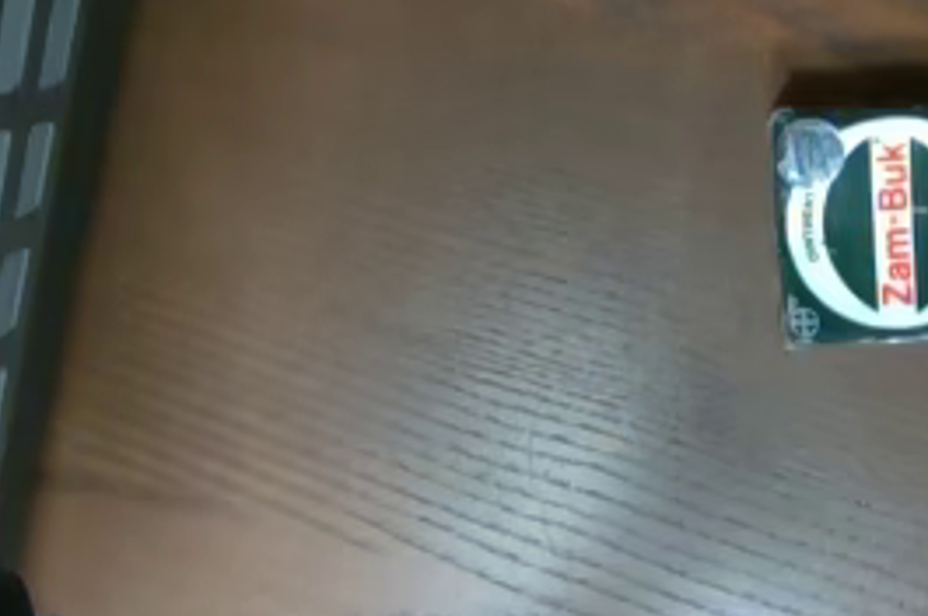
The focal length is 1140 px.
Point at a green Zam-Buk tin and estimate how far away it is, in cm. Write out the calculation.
Position in the image: (898, 180)
Edges: (892, 114), (901, 341)
Apparent span = √((901 − 892)² + (341 − 114)²) = 227 px
Physical span ≈ 5.9 cm
Distance from the camera = focal length × physical span / apparent span = 1140 × 5.9 / 227 = 29.6 cm
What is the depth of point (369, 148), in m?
0.34
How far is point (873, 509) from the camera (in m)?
0.33
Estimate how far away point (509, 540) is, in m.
0.35
